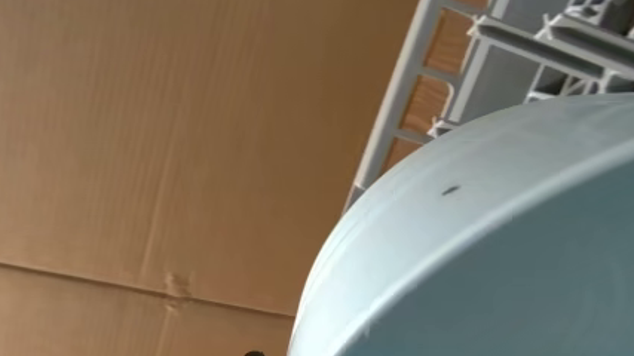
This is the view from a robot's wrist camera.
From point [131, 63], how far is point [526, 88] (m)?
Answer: approx. 0.333 m
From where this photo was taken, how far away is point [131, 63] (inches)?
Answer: approx. 17.4 in
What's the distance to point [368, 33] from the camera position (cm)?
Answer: approx. 48.1 cm
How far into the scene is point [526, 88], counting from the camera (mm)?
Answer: approx. 310 mm
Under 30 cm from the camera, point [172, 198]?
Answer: no
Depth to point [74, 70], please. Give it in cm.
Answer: approx. 43.4 cm
